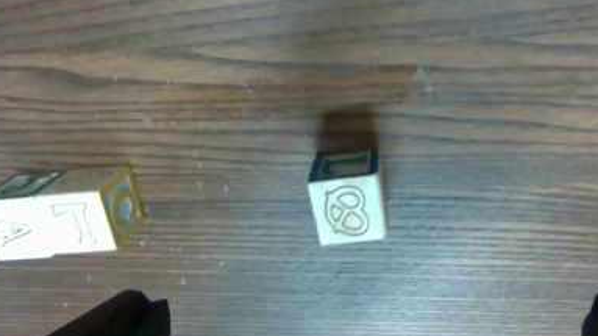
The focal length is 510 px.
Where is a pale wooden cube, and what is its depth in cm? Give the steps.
Location: (345, 174)
Edge pixels: (342, 154), (351, 241)
Apparent span = √((351 - 342)² + (241 - 154)²) = 87 px
Physical span ≈ 3.8 cm
Depth = focal length · physical span / apparent span = 510 · 3.8 / 87 = 22.3 cm
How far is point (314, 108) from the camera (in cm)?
22.7
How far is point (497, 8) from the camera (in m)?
0.207
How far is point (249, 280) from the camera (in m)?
0.261
